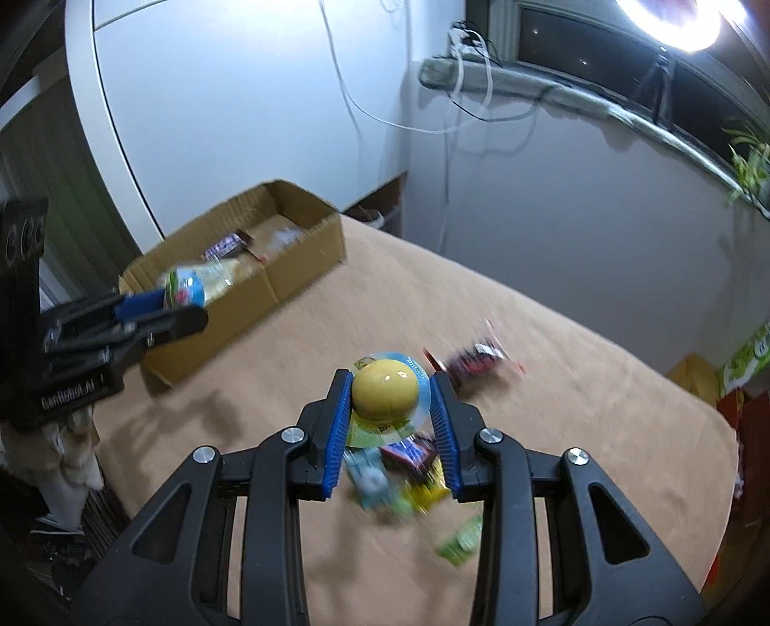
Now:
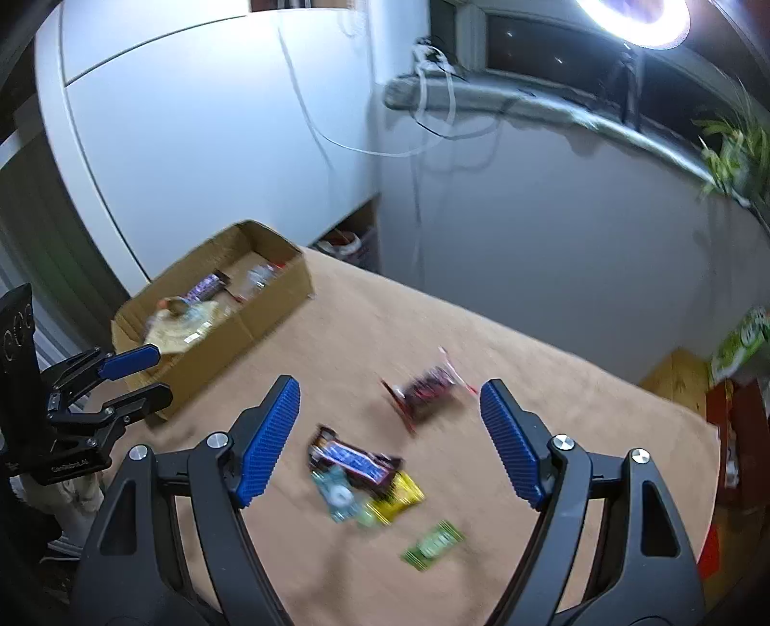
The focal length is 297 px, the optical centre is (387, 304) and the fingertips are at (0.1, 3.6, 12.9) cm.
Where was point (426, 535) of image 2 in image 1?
[466, 526]
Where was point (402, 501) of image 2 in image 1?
[443, 487]
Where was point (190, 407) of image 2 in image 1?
[200, 374]
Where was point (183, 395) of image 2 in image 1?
[192, 360]
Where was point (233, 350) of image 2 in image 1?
[254, 313]
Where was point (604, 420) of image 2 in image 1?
[640, 408]
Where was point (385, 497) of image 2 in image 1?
[424, 482]
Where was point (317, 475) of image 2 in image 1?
[349, 455]
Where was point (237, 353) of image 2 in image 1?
[258, 316]
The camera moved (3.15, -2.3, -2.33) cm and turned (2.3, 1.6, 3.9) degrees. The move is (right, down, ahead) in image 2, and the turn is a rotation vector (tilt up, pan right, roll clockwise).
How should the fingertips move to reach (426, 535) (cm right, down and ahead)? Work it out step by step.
Same point in image 1: (466, 526)
Lens distortion: too large to triangulate
Depth by eye ≈ 18.3 cm
Right of the camera ≈ 3.1 cm
Down from the camera ≈ 18.5 cm
From the fingertips = (right, down, depth) - fingertips = (3.1, 18.5, 18.3) - (0.1, 3.6, 12.9) = (3.0, 14.9, 5.4) cm
If I closed now, would that point be between the fingertips? no
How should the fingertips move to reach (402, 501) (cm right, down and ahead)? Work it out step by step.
Same point in image 1: (443, 487)
Lens distortion: too large to triangulate
Depth by eye ≈ 19.6 cm
Right of the camera ≈ 1.2 cm
Down from the camera ≈ 15.4 cm
From the fingertips = (right, down, depth) - fingertips = (1.2, 15.4, 19.6) - (0.1, 3.6, 12.9) = (1.1, 11.8, 6.7) cm
If I closed now, would that point be between the fingertips? no
